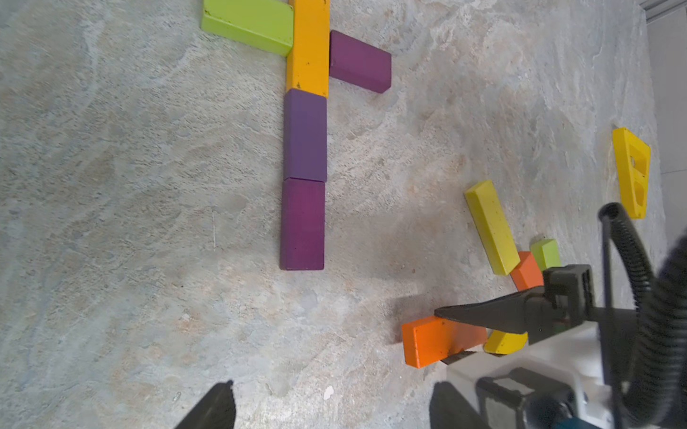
The camera depth at the lime green block near (x=248, y=15) is 208 mm.
The direct distance between the purple block near (x=359, y=60) and the point at (x=189, y=106) works out to 132 mm.
From the lens, the yellow-orange block near (x=308, y=30) is about 231 mm away.
In camera coordinates, the purple block near (x=359, y=60) has a depth of 252 mm.
Subtracting the depth of the point at (x=271, y=321) from that of the point at (x=488, y=58) gives 153 mm.
Checking the point at (x=189, y=106) against the point at (x=666, y=25), the one with less depth is the point at (x=189, y=106).
Comparing how far the point at (x=308, y=333) and the point at (x=20, y=227) are from the camera, the farther is the point at (x=308, y=333).
Measured in 3D, the distance from the lime green block near (x=248, y=15) to the yellow-orange block near (x=308, y=30) is 44 mm.
